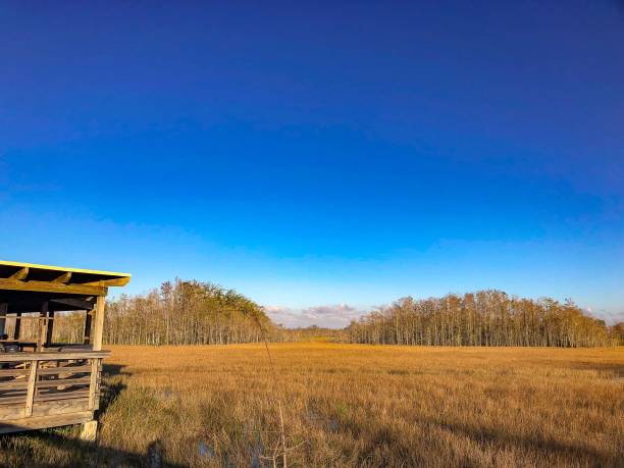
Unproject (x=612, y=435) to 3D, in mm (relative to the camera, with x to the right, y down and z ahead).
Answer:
(6807, 4577, 9414)

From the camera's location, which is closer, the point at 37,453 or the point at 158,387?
the point at 37,453

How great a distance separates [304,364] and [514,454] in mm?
24993

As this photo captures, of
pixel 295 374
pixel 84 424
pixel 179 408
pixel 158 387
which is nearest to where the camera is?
pixel 84 424

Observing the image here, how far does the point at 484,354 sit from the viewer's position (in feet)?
171

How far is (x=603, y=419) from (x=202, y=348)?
58008mm

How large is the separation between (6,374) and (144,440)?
3.10 m

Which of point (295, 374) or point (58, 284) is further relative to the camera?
point (295, 374)

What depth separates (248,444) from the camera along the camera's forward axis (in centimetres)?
891

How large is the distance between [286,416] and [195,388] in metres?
7.14

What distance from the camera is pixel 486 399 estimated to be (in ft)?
47.0

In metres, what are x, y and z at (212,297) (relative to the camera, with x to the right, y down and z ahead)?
(-1.08, 0.69, 4.52)

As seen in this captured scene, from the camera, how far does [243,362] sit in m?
32.5

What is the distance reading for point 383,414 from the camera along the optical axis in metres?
11.5

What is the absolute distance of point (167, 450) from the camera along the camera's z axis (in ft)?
27.6

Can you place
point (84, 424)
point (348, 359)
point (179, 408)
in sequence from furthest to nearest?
point (348, 359)
point (179, 408)
point (84, 424)

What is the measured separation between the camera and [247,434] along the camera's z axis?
974cm

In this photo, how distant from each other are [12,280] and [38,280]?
0.60m

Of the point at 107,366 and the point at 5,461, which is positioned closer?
the point at 5,461

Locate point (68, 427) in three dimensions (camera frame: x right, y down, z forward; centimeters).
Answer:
(-577, 460, 985)

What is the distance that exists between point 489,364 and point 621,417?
23.1 meters

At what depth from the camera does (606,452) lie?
8.04 m

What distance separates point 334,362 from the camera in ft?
112
